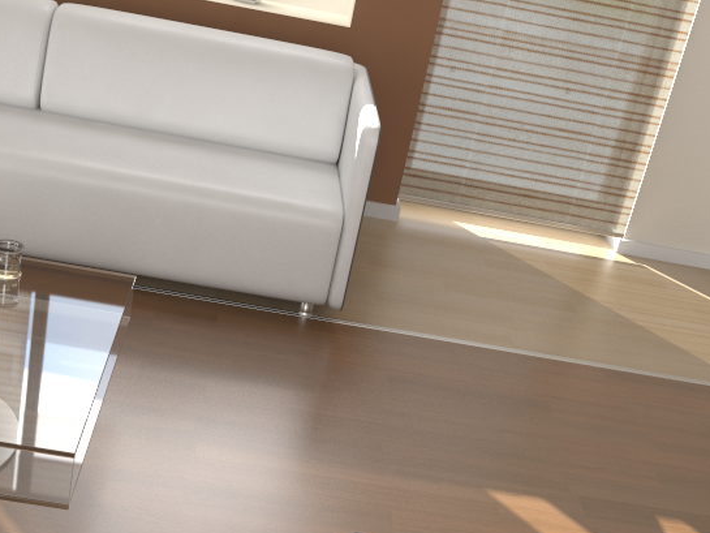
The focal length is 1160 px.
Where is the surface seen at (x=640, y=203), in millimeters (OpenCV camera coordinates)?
(1196, -259, 4945)

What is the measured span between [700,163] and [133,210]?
2.53 meters

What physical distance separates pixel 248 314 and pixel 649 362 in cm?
138

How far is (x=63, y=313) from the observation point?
270 cm

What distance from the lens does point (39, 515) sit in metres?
2.45

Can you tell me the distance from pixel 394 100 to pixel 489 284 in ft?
2.82

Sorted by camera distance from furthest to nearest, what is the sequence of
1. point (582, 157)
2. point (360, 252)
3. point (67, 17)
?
point (582, 157)
point (360, 252)
point (67, 17)

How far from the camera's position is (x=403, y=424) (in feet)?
10.4

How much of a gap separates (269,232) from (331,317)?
0.39 metres

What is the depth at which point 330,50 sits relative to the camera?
4.55 metres

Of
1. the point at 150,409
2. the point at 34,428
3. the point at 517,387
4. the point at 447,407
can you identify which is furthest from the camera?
the point at 517,387

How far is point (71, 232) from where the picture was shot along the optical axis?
3.51 metres

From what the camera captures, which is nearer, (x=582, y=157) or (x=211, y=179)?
(x=211, y=179)

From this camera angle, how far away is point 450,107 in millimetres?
4739

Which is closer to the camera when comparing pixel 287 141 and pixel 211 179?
pixel 211 179

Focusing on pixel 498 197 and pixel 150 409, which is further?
pixel 498 197

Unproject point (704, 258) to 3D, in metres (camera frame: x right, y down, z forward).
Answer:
(1.49, -0.03, 5.03)

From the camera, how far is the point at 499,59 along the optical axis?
15.3 ft

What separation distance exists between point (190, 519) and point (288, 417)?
0.58 meters

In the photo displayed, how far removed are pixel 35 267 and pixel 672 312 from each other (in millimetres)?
2551

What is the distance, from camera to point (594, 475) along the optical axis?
3.13 metres

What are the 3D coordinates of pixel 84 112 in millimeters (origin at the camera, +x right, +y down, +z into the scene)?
(-928, -525, 3949)

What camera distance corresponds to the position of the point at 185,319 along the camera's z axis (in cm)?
351
